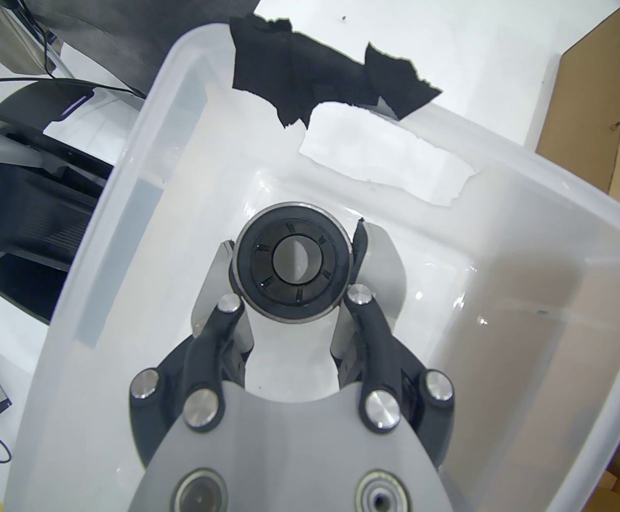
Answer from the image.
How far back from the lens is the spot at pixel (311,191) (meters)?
0.167 m
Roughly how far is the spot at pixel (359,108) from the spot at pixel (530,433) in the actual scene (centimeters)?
15.0 cm
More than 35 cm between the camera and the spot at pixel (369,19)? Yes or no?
no
